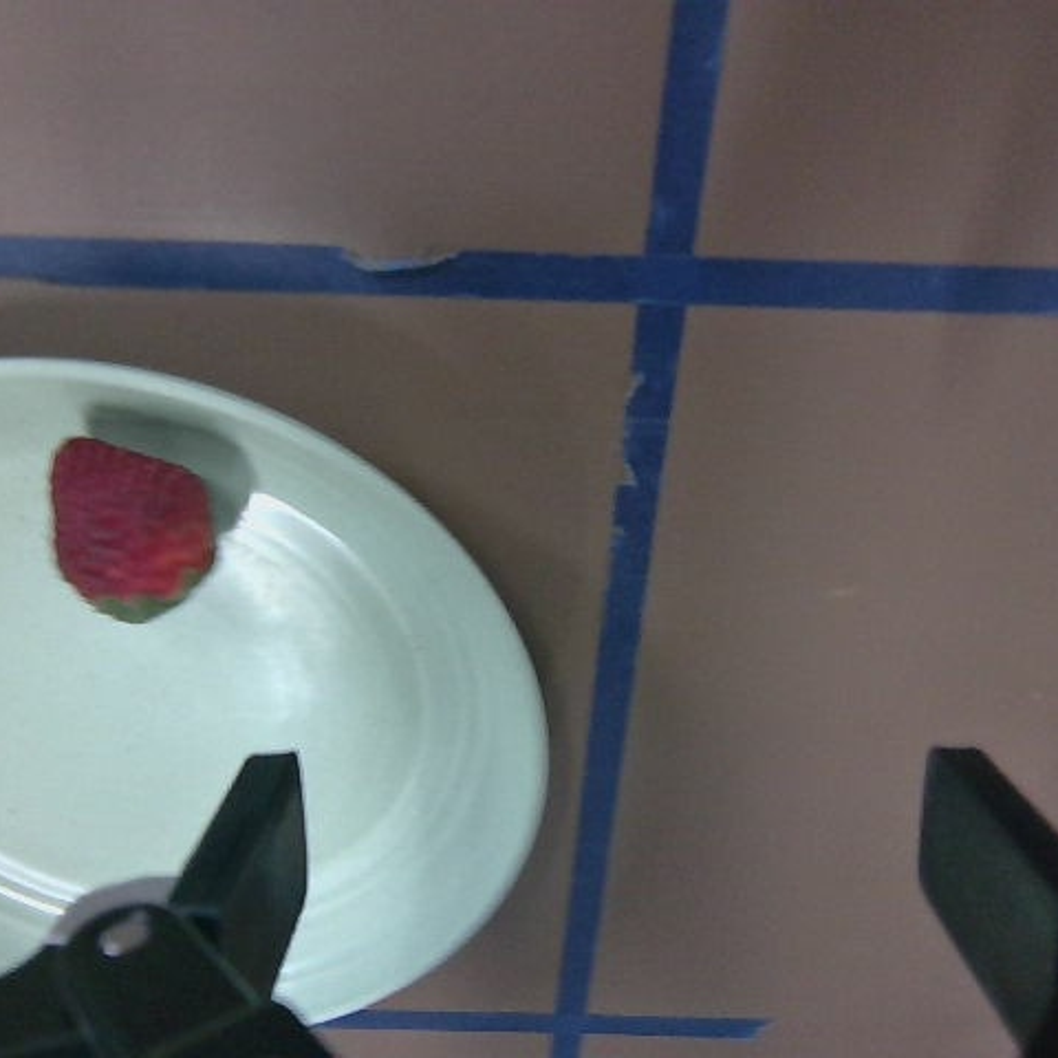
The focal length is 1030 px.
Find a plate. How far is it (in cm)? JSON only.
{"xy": [25, 750], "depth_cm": 25.4}
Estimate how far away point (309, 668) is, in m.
0.242
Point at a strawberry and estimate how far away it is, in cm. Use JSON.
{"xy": [133, 530], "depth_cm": 19.6}
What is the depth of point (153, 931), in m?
0.099
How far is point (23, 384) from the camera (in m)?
0.192
